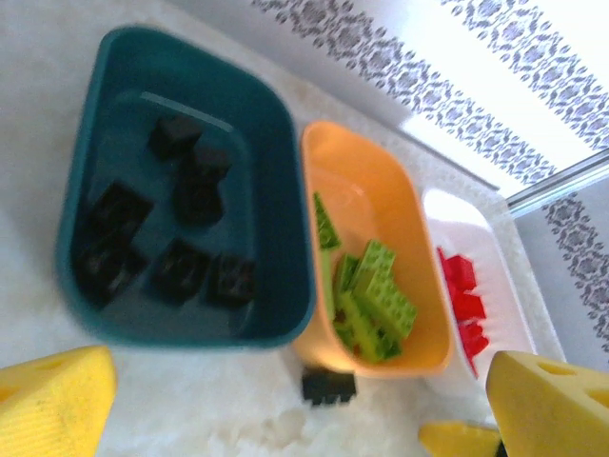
Prompt: Would the small black plastic brick seen at (178,276) be narrow enough to fit between fingers spread 70 mm apart?
1) Yes
2) No
Response: 1)

Prompt: Which direction in the image, down or up, should the orange-yellow tub seen at (368,194) be moved toward the small black plastic brick seen at (178,276)?
1) up
2) down
Response: 2)

Prompt: The orange-yellow tub seen at (368,194) stays put; to reach it, must the small black plastic brick seen at (178,276) move farther from the camera or closer to it?
1) closer
2) farther
Response: 2)

Prompt: To bring the orange-yellow tub seen at (368,194) to the small black plastic brick seen at (178,276), should the robot move it toward the left or the right side of the image?
1) left
2) right
Response: 1)

